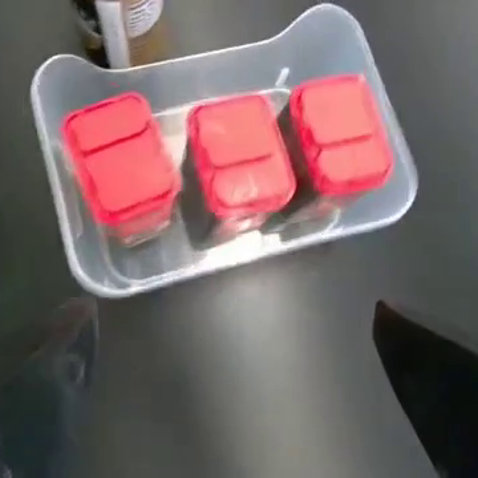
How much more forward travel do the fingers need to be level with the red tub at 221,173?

Around 5.0 inches to go.

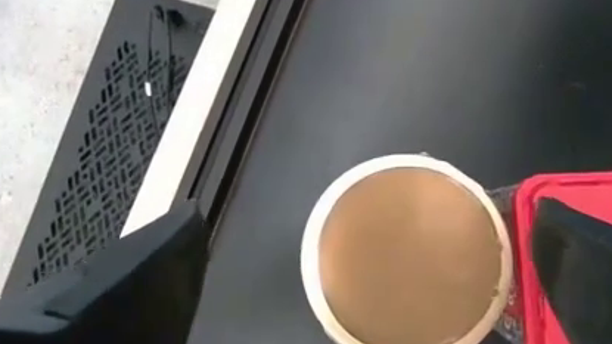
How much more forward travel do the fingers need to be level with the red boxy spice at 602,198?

Around 1.9 inches to go.

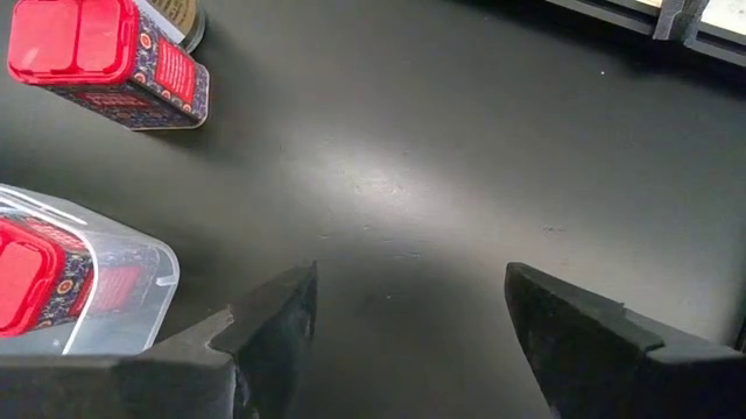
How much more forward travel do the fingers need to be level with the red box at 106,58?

Around 4.3 inches to go.

